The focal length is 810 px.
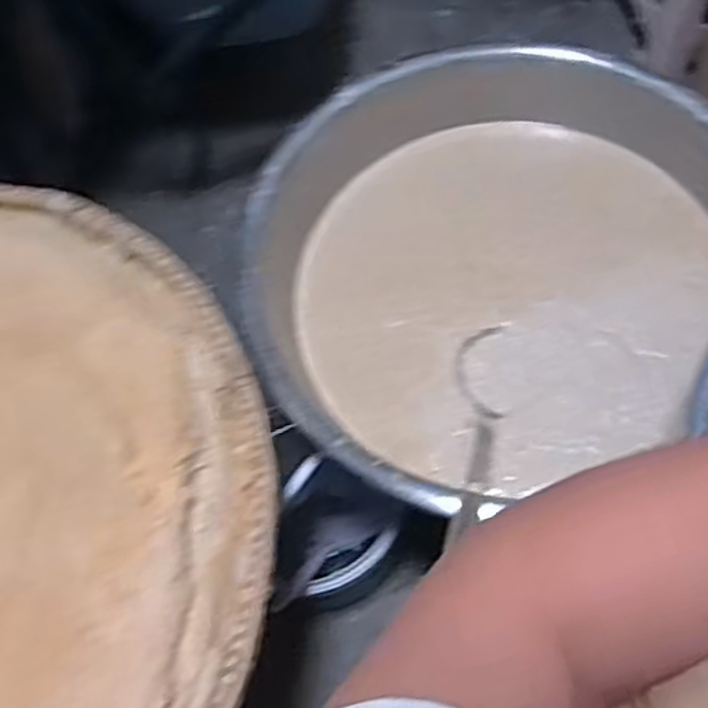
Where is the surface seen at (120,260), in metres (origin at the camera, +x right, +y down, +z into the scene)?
(-0.237, -0.101, 0.865)

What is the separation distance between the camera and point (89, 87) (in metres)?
1.18

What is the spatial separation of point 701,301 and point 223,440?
0.55 m

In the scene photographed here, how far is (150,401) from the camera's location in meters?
0.76

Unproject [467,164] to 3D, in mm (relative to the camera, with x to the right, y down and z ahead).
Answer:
(143, -240, 985)

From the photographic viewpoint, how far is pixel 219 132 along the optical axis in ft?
4.85

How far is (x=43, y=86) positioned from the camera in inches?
44.87

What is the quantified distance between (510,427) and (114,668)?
419 mm

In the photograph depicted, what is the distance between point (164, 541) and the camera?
69.1cm

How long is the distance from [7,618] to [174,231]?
73.9 centimetres

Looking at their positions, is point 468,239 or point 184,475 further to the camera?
point 468,239

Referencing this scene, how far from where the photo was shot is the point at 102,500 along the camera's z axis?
2.322 feet

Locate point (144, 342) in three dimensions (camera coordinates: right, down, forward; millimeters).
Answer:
(-194, -15, 799)

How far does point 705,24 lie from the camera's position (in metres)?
1.31

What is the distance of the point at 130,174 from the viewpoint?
1.33 metres

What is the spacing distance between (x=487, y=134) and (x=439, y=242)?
14.7 centimetres

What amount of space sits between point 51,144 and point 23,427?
620 mm

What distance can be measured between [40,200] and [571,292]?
597 mm

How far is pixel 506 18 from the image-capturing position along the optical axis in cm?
162.5
